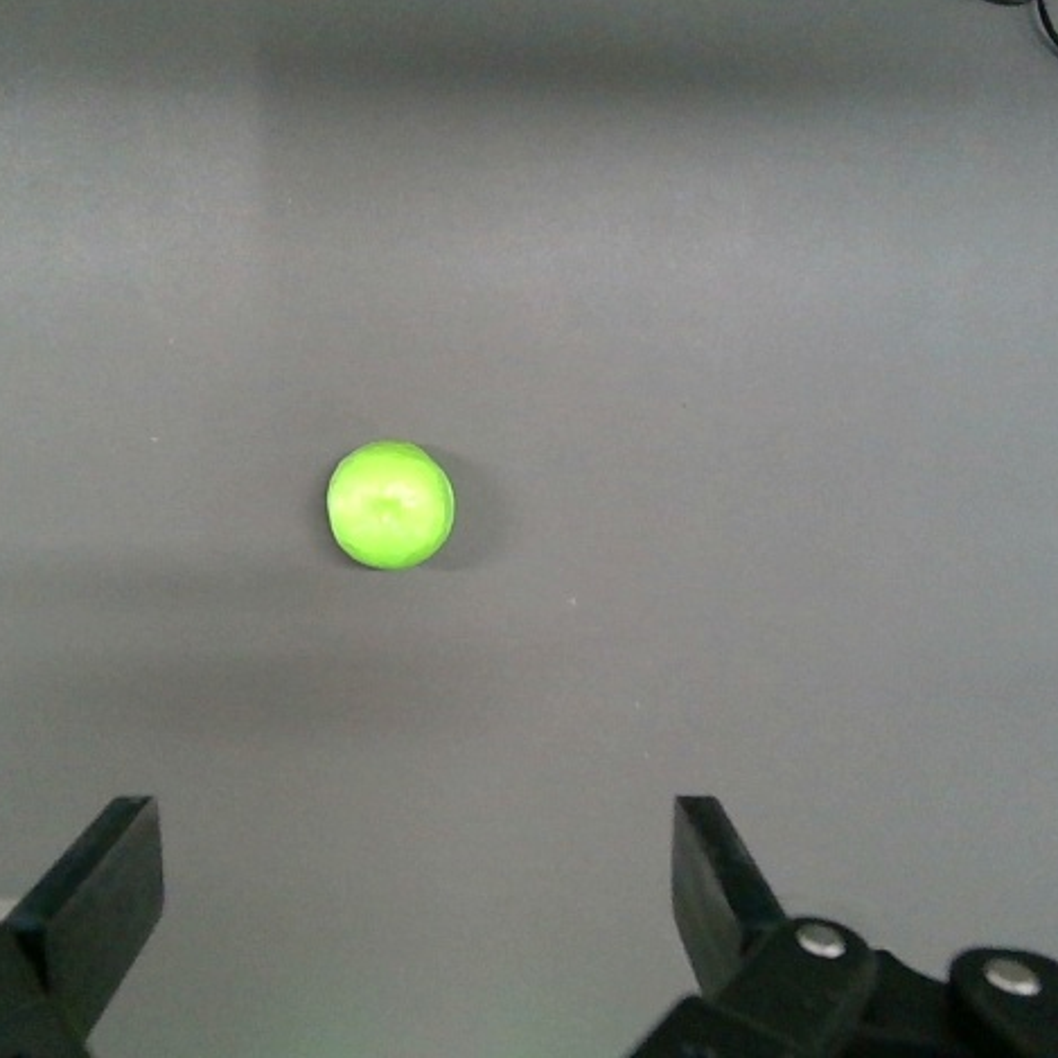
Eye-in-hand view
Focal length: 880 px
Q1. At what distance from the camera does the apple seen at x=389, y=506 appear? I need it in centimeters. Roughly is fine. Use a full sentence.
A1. From the viewpoint of this photo, the apple seen at x=389, y=506 is 50 centimeters away.

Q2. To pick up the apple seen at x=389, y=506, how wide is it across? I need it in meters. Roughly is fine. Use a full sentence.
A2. Width-wise, the apple seen at x=389, y=506 comes in at 0.08 meters.

